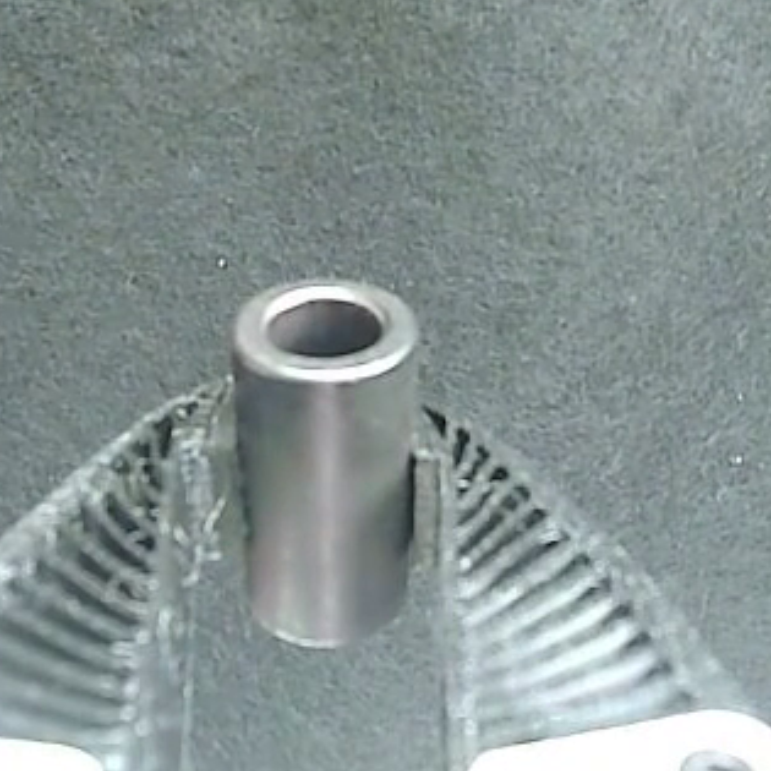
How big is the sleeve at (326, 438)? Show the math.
Physical size ~ 4.1 cm
Edge pixels: (326, 282), (326, 647)
Size in the image = 647 - 282 = 365 px
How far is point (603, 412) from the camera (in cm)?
21.9
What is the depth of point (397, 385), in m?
0.11
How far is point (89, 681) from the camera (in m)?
0.09
